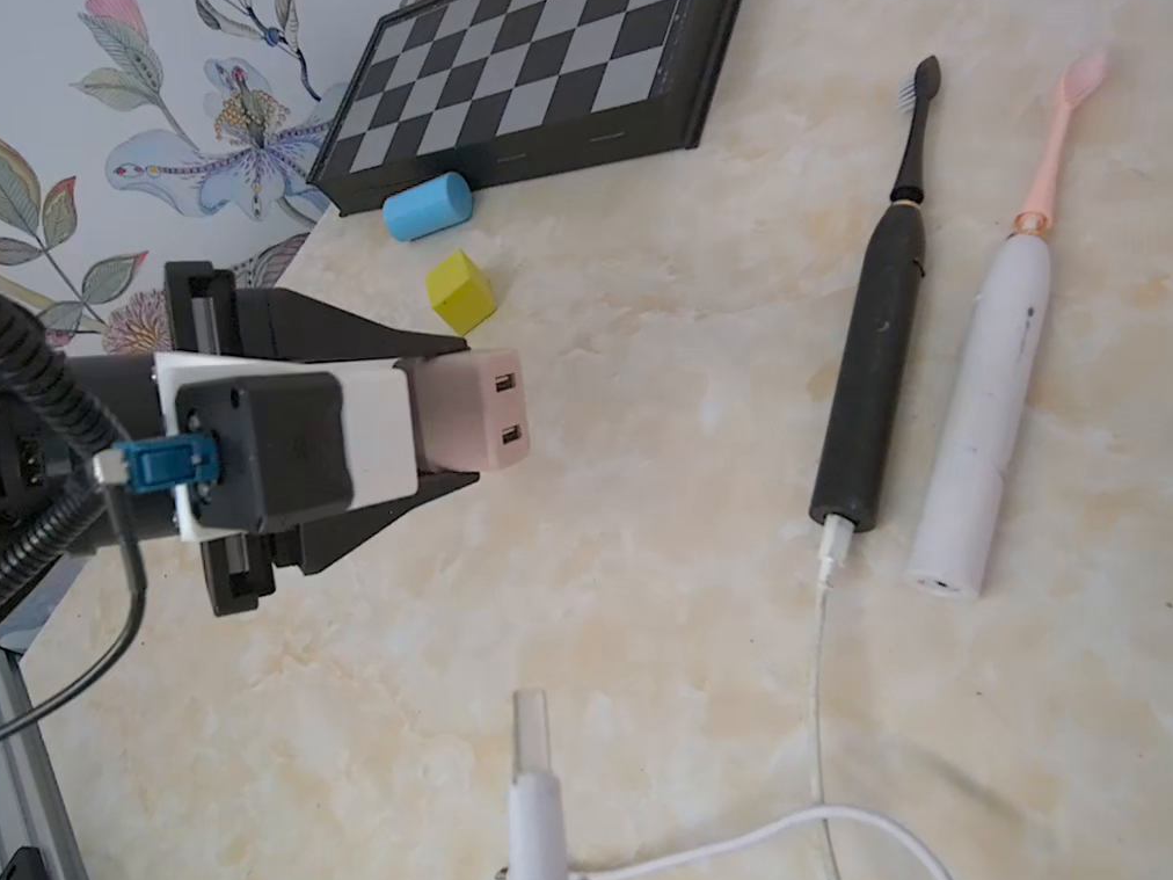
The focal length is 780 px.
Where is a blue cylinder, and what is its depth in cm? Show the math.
Pixel: (421, 210)
Edges: (385, 224), (471, 192)
Apparent size = sqrt((471 - 385)**2 + (224 - 192)**2) = 92 px
Real size ~ 6.5 cm
Depth = focal length * real size / apparent size = 780 * 6.5 / 92 = 55.1 cm
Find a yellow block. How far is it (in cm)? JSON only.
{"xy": [460, 292], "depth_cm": 46.1}
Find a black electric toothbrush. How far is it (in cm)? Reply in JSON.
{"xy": [869, 379], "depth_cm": 30.5}
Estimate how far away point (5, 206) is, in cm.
56.7
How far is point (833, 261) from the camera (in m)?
0.36
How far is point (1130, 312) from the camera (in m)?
0.28
